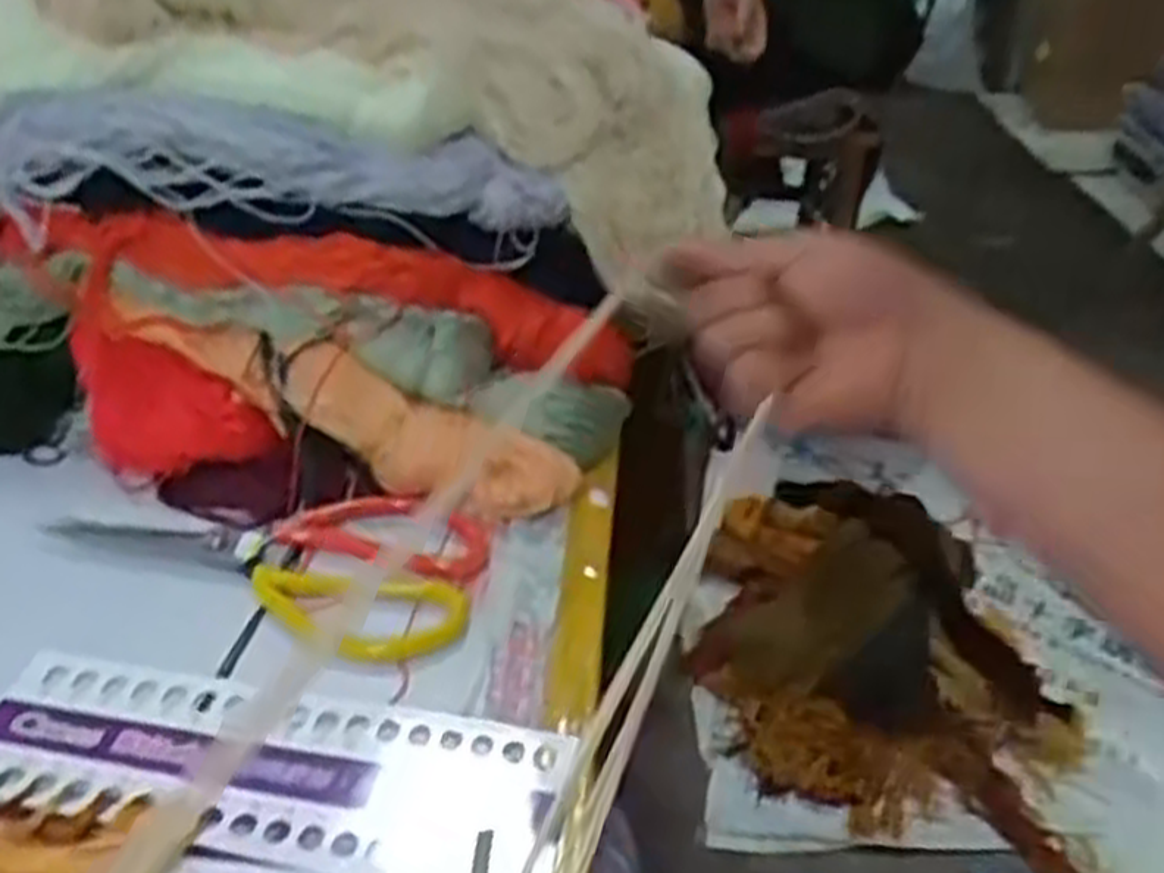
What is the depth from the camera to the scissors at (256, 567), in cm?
57.2
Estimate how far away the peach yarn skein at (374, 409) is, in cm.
63.2
